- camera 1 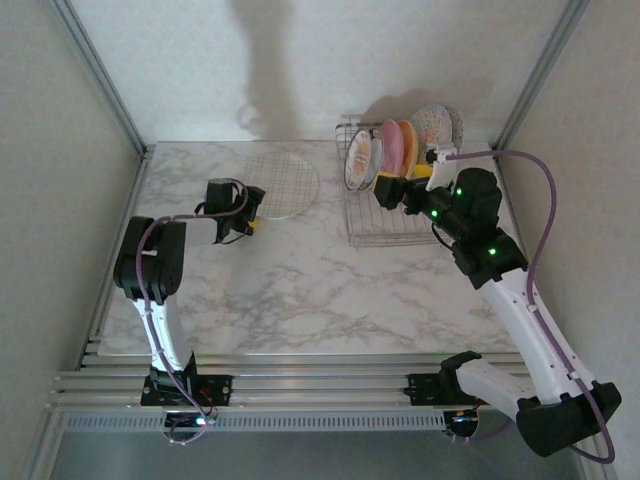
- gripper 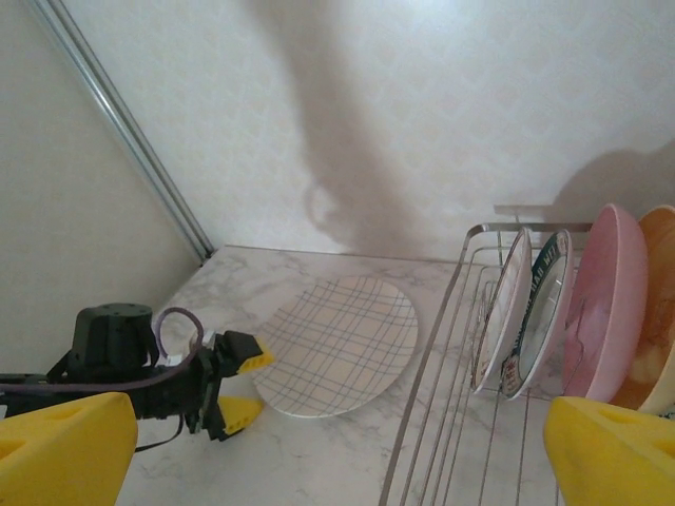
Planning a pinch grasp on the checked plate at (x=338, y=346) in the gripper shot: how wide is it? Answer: The checked plate at (x=338, y=346) in the gripper shot has a width of 24.7 cm.
